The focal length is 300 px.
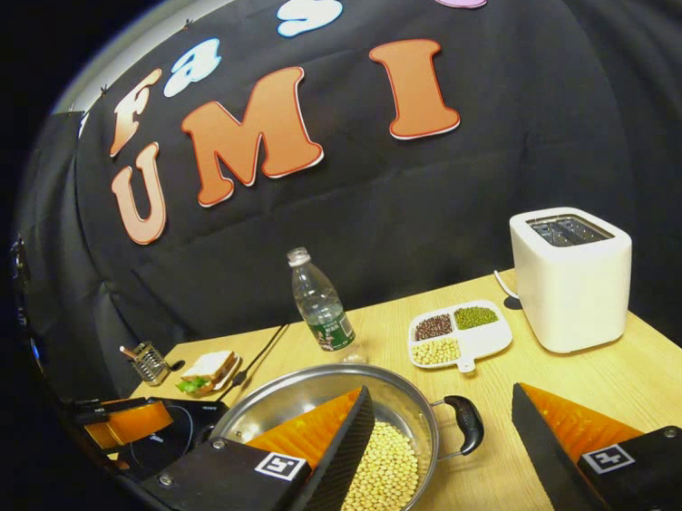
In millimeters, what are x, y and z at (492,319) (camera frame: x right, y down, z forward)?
(231, 115, 399)

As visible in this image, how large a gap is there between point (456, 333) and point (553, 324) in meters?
0.166

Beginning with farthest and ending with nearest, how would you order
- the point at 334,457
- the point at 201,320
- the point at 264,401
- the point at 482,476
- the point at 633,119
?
the point at 201,320 → the point at 633,119 → the point at 264,401 → the point at 482,476 → the point at 334,457

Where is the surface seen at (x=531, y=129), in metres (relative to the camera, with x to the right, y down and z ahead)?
(0.405, -0.343, 0.502)

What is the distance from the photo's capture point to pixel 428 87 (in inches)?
20.74

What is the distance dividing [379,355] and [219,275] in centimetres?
52.4

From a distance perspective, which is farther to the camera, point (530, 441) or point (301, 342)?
point (301, 342)

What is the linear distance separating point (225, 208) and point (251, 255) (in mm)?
149

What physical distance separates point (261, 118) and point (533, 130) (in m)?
0.638

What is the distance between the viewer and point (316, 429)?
10.4 centimetres

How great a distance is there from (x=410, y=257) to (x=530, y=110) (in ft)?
1.629

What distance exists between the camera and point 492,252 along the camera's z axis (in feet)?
2.006

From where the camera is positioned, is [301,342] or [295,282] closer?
[295,282]

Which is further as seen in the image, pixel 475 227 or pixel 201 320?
pixel 201 320

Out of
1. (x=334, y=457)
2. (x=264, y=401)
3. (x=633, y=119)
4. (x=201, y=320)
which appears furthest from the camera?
(x=201, y=320)

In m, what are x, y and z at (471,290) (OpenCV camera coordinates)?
(0.259, 0.081, 0.540)

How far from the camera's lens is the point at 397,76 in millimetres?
531

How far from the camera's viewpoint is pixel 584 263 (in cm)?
21.0

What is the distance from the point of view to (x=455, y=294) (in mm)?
553

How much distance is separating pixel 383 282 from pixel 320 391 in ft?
1.286

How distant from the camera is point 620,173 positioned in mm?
463

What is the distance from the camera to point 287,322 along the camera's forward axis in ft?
2.497

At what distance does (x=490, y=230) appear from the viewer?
1.961ft
